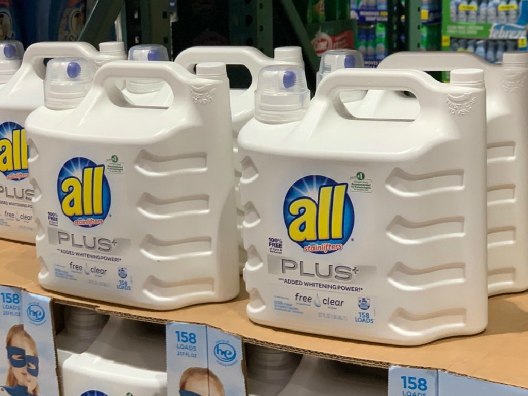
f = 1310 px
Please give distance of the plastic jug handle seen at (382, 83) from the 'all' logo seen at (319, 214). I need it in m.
0.16 metres
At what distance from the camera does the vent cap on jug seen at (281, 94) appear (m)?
1.51 metres
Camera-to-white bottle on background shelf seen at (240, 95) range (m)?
1.71 metres
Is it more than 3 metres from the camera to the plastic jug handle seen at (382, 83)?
Nope
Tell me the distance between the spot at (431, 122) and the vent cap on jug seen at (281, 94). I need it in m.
0.18 metres
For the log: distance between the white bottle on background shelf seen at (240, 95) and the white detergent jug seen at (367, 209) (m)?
0.35 metres
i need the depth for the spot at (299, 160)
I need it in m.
1.45 metres
